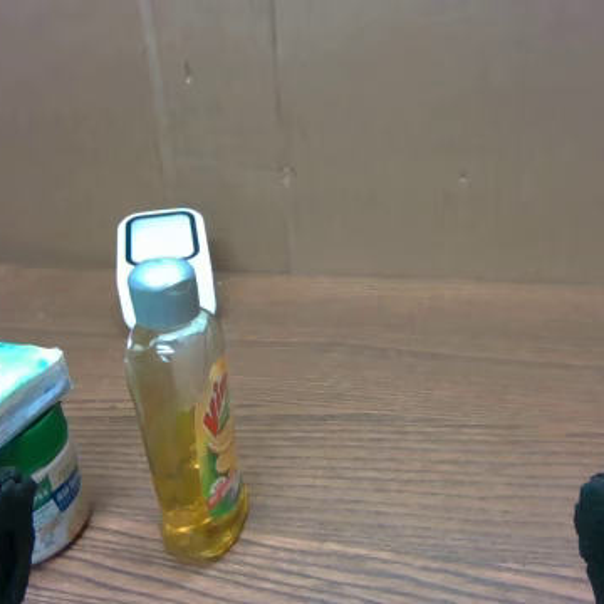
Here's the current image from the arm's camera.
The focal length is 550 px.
Q1. Hey, how wide's the bottle at <177, 361>? Reply in plain English.
A1. 4.4 cm

Q2. Quick one: depth of the bottle at <177, 361>? Reply in plain English.
A2. It's about 25.1 cm away.

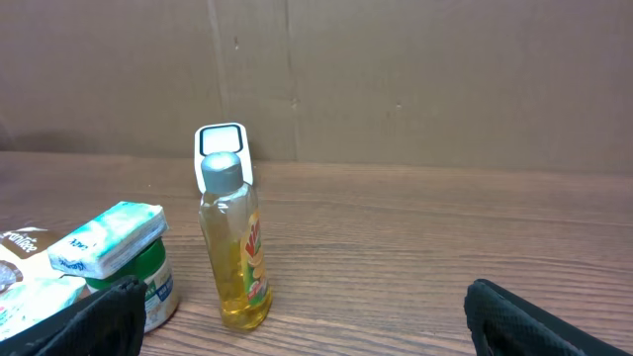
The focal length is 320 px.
Q3. Quick one: depth of the bottle at <229, 212>? Reply in plain English.
A3. It's about 25.1 cm away.

